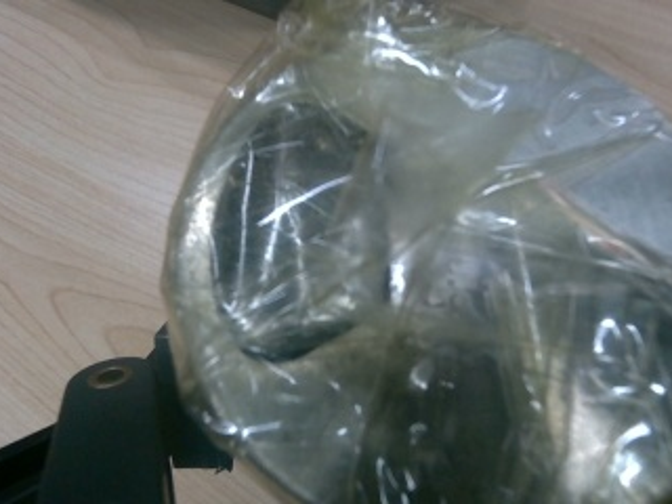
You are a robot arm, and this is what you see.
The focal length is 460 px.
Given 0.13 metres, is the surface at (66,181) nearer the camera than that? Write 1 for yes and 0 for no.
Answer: 0
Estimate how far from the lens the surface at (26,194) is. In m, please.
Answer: From the look of it, the surface at (26,194) is 0.188 metres from the camera.
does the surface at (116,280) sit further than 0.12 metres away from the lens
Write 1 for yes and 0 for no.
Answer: 1
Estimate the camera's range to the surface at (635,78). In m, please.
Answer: Seen from the camera, the surface at (635,78) lies at a depth of 0.194 metres.
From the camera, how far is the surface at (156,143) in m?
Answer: From where the picture was taken, the surface at (156,143) is about 0.194 metres away.
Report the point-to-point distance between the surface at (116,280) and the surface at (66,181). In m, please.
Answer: The 3D distance between the surface at (116,280) and the surface at (66,181) comes to 0.052 metres.
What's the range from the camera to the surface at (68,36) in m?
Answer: The depth at the surface at (68,36) is 0.225 metres.
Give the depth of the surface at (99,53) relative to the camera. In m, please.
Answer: Along the camera's viewing axis, the surface at (99,53) is 0.218 metres out.
